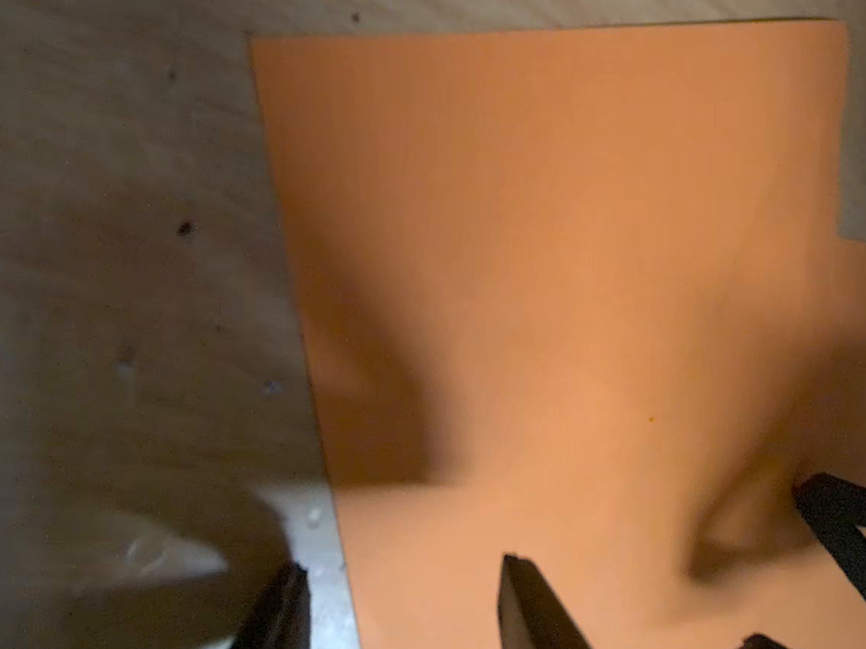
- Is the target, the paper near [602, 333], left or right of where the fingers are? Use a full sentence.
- With respect to the fingers, the paper near [602, 333] is located on the right.
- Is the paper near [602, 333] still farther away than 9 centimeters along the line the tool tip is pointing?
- Nope
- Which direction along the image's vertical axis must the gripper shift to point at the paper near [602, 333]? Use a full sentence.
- To point right at the paper near [602, 333], the image-frame shift for the gripper is up.
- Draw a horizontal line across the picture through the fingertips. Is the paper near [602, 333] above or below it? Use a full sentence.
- The paper near [602, 333] appears above the fingertips in the picture.
